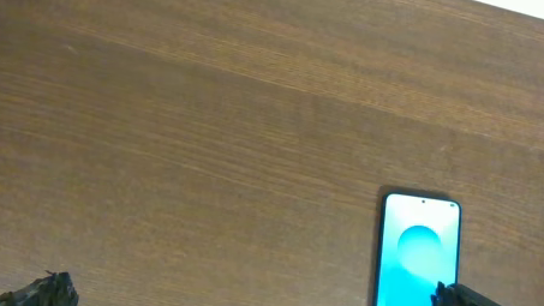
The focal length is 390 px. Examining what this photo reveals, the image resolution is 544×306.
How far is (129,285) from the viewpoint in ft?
1.118

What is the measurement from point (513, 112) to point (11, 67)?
505 millimetres

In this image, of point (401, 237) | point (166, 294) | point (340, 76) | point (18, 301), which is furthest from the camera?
point (340, 76)

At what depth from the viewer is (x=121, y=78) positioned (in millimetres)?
374

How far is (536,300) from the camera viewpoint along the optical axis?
1.243ft

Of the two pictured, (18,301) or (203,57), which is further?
(203,57)

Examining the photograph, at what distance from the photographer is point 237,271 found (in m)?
0.353

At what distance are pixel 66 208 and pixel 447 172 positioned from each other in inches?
14.41

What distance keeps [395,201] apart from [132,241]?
0.248 m

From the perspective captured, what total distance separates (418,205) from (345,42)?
0.179 m

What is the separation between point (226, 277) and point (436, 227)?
203 millimetres

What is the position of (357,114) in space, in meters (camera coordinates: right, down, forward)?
(0.085, -0.038, 0.394)

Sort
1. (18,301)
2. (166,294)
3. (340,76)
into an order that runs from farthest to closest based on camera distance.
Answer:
(340,76), (166,294), (18,301)

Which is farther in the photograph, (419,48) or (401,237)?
(419,48)

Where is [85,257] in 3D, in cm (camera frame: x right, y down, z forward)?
(-16.7, 9.4, 34.1)

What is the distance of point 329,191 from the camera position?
0.377 metres

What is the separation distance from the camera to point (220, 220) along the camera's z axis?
0.360 meters

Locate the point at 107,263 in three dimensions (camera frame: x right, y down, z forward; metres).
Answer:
(-0.148, 0.099, 0.342)

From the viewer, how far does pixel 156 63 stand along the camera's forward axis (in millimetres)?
381

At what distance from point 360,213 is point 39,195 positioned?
0.983ft

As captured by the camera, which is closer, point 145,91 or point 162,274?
point 162,274

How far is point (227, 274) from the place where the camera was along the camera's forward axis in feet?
1.155

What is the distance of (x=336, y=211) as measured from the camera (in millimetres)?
374
